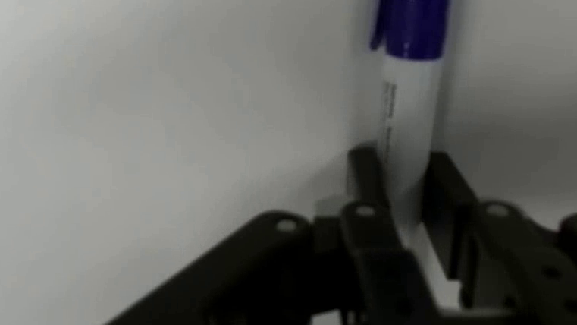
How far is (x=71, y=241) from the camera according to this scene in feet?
0.628

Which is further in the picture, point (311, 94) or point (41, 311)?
point (41, 311)

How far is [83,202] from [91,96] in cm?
3.7

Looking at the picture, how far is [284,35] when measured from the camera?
0.156 m

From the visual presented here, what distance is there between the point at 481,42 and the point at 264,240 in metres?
0.087

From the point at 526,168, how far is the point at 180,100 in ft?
0.356

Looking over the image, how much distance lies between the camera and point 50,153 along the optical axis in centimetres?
17.7

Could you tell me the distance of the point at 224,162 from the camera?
17.6cm

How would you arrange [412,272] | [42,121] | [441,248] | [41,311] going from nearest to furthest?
[412,272] → [441,248] → [42,121] → [41,311]

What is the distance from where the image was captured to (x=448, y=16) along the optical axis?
14.1 centimetres

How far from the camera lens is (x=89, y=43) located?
0.526 feet

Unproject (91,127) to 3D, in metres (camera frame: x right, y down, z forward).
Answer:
(-0.061, -0.011, 0.172)

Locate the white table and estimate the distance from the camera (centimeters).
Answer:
(115, 38), 15.9 centimeters

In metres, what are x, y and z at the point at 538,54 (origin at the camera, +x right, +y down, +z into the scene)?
(0.071, -0.031, 0.155)

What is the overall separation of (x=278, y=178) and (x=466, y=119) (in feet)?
0.199

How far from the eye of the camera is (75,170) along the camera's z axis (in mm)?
179

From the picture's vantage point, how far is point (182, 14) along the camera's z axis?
0.155 meters

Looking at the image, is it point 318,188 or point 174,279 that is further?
point 318,188
